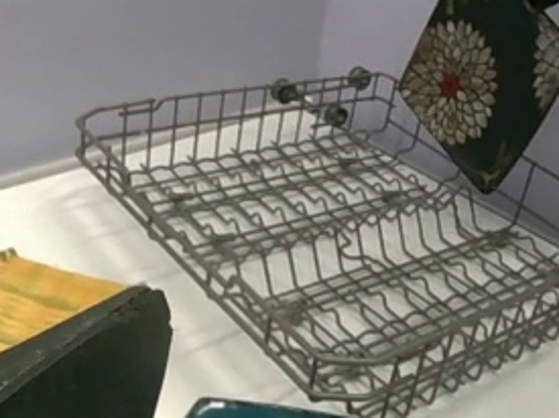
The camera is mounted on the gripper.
**Question:** Determine the distance from the spot at column 114, row 183 to the spot at column 43, row 201. (Unit: inches) A rough figure will do. Leave out the unit.
**Answer:** 3

**Question:** Tell me the distance from the camera to the spot at column 43, row 201. (Unit: inches) A rough figure will do. Leave out the unit.
**Answer:** 33

**Question:** Relative to the camera, is the spot at column 356, row 201 farther off than the spot at column 474, row 400? Write 1 for yes and 0 for no.
**Answer:** 1

**Question:** Can you measure the spot at column 397, row 153 to the spot at column 513, row 254? (Unit: inches) A rough figure will do. Leave out the unit.
**Answer:** 10

**Question:** am i right that the spot at column 114, row 183 is further from camera than the spot at column 196, row 274
Write 1 for yes and 0 for no.
**Answer:** 1

**Question:** What's the distance between the spot at column 356, row 201 and the spot at column 474, row 400? (Unit: inches) A rough figure will do. Leave out the unit.
**Answer:** 13

**Question:** depth check: the spot at column 397, row 153 vs the spot at column 513, row 254, which is farther
**Answer:** spot at column 397, row 153

